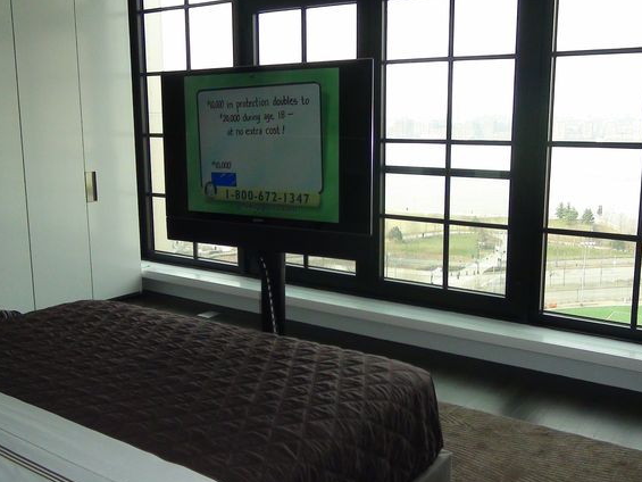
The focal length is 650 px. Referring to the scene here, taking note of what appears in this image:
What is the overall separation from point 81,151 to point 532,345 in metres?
3.31

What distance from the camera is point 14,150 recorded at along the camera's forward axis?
4.28m

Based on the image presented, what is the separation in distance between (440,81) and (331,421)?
2603 mm

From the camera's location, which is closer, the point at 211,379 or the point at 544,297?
the point at 211,379

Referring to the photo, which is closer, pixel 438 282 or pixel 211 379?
pixel 211 379

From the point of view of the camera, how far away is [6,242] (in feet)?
14.1

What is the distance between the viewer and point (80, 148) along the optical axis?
15.3 feet

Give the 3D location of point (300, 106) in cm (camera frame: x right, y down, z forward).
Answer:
(-10, -64, 309)

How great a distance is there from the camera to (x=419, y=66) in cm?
386

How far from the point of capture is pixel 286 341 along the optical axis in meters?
2.29

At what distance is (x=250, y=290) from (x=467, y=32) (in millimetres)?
2214

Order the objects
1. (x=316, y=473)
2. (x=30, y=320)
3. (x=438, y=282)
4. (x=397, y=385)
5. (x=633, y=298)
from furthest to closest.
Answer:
1. (x=438, y=282)
2. (x=633, y=298)
3. (x=30, y=320)
4. (x=397, y=385)
5. (x=316, y=473)

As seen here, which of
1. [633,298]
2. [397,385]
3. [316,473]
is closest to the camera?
[316,473]

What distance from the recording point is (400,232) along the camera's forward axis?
408 cm

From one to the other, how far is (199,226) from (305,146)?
0.85 m

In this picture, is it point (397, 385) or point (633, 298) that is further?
point (633, 298)

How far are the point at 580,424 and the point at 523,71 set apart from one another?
1.83 metres

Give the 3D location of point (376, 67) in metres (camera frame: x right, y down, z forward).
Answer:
(0.34, -1.07, 4.00)

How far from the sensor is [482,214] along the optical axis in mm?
3734

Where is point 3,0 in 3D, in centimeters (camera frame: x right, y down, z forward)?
(-195, -148, 413)

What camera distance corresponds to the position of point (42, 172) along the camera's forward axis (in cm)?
446

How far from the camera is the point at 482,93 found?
3.65 m

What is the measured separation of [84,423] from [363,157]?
1706 millimetres
